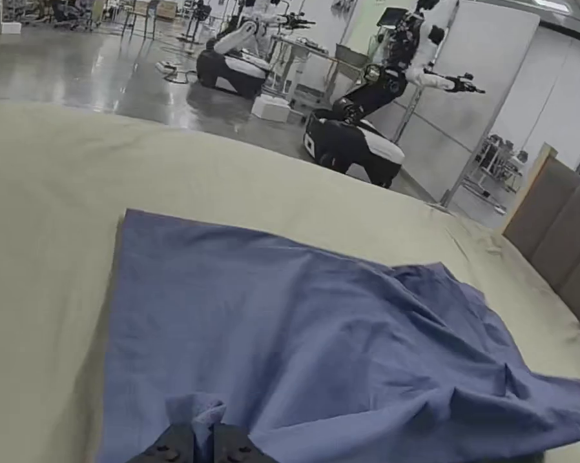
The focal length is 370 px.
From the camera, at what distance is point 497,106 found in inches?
96.04

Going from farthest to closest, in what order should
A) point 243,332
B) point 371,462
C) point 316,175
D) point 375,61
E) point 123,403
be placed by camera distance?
point 375,61 > point 316,175 > point 243,332 > point 371,462 > point 123,403

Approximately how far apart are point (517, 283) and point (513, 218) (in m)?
0.44

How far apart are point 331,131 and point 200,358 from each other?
231.5 centimetres

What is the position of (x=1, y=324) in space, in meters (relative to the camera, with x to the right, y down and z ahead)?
(-0.232, 0.073, 0.227)

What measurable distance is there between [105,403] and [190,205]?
0.34 m

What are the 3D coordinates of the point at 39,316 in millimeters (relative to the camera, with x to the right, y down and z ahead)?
(-210, 70, 253)

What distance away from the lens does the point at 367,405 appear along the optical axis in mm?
324

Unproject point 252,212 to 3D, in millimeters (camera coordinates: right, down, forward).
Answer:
(-58, -30, 571)

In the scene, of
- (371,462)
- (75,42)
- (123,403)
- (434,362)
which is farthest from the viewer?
(75,42)

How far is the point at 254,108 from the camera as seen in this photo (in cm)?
321.2

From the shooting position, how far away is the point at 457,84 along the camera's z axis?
232.6cm

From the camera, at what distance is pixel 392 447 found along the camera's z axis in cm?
28.3

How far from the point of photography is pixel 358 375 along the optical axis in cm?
35.0

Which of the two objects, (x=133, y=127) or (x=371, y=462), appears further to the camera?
(x=133, y=127)

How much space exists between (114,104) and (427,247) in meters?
2.36

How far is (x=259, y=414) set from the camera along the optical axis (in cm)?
26.2

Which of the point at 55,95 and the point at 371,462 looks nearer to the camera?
the point at 371,462

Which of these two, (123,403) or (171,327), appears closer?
(123,403)

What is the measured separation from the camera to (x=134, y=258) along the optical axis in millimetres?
363

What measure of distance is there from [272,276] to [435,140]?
120.92 inches

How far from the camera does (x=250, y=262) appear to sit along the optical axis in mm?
436

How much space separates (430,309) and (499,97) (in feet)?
8.54
